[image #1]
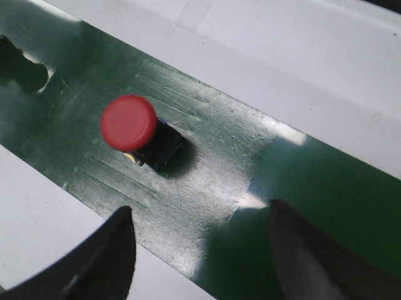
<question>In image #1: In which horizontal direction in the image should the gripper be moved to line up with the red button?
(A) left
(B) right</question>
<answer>A</answer>
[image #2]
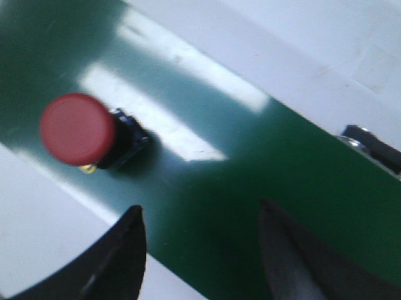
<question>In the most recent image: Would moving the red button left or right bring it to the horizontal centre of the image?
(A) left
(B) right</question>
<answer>B</answer>
